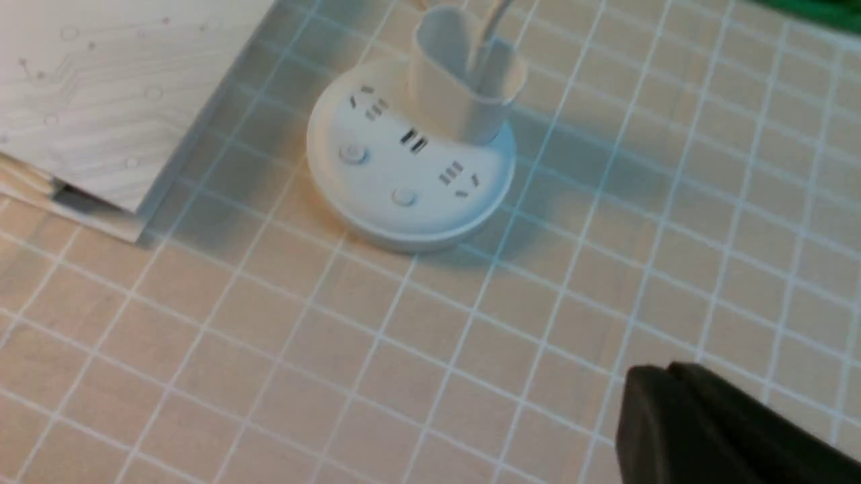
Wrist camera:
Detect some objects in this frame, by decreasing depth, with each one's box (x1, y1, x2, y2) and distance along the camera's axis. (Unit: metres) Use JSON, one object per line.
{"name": "white round scale", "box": [307, 61, 516, 252], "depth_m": 0.376}
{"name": "white paper sheet", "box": [0, 0, 274, 212], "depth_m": 0.359}
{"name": "white plastic cup", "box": [408, 5, 528, 145], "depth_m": 0.359}

